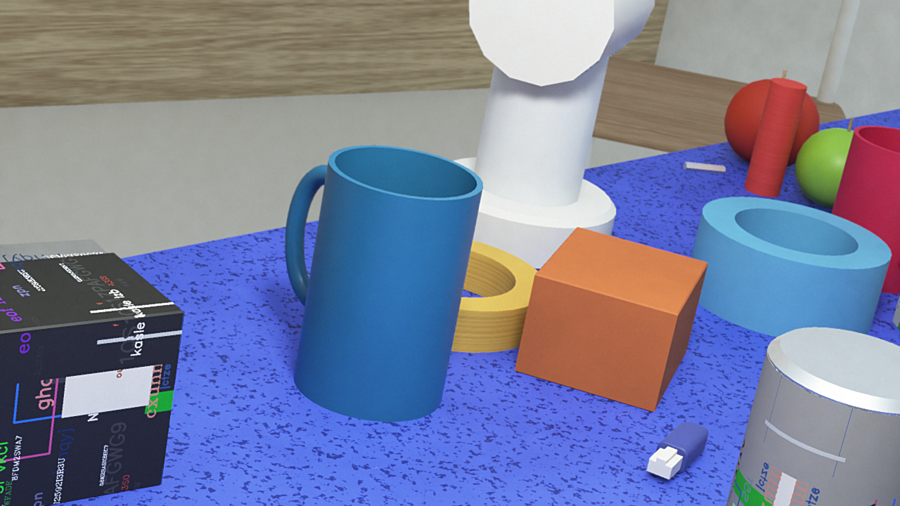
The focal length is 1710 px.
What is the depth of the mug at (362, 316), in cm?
83.0
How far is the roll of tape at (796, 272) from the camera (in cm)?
100.1
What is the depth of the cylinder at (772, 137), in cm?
123.5
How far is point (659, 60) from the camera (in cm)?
466.1
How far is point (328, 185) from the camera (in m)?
0.791
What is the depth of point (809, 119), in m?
1.306
